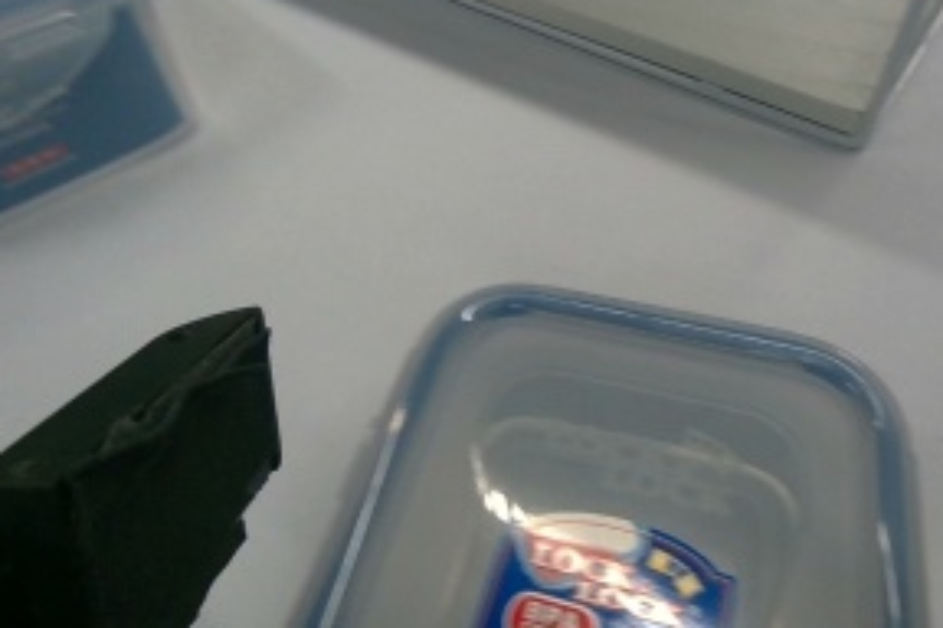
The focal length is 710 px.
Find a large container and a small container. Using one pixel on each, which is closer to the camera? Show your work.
Large container: pixel (767, 1), depth ~ 29.5 cm
Small container: pixel (685, 426), depth ~ 18.5 cm
Compare the depths: 18.5 < 29.5
Closer: small container
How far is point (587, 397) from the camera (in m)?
0.19
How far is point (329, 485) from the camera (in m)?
0.17
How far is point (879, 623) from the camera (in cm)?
15.4
